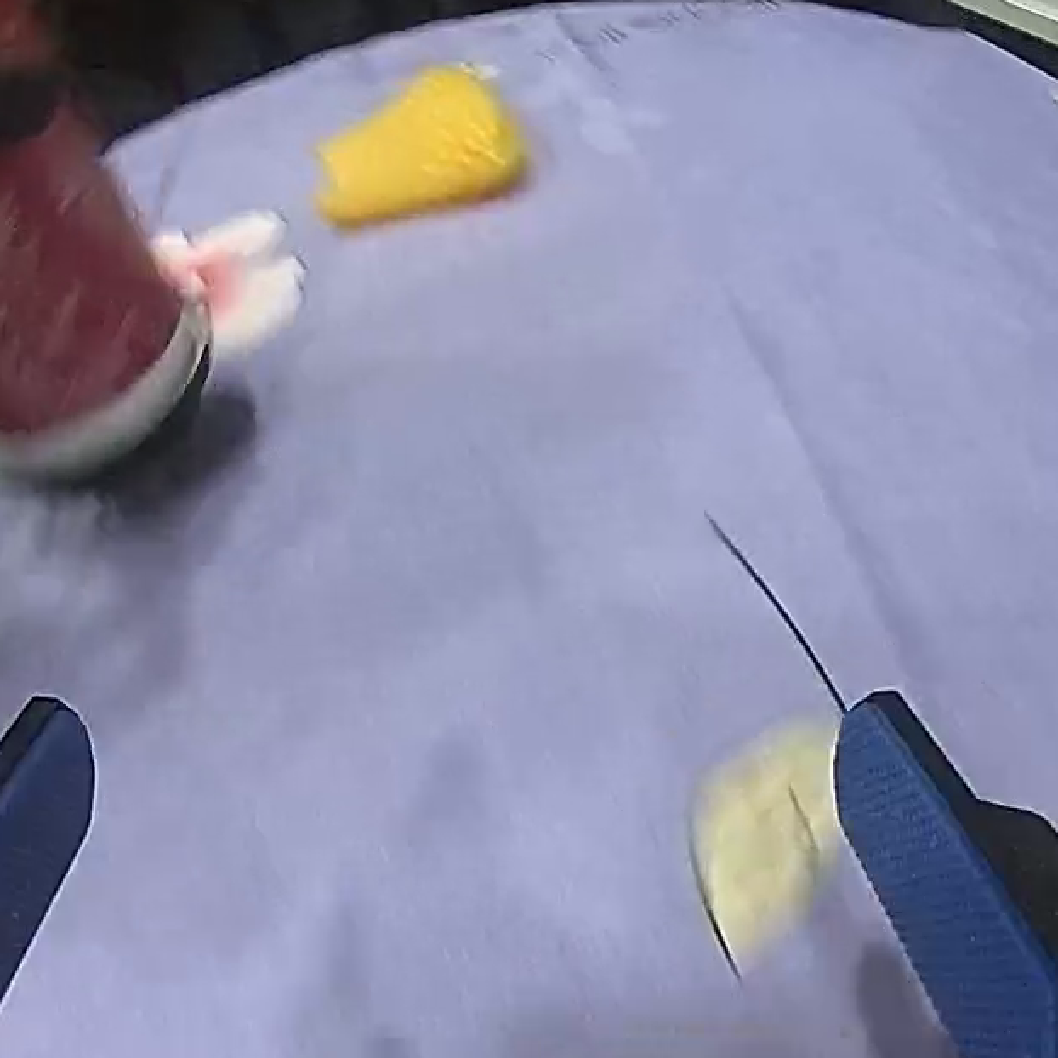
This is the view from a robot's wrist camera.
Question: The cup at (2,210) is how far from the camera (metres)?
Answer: approx. 0.236 metres

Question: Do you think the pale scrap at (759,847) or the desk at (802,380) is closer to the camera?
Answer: the pale scrap

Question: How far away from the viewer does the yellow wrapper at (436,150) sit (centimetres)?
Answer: approx. 42.2 centimetres

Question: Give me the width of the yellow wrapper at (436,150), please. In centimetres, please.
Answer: approx. 8.9 centimetres

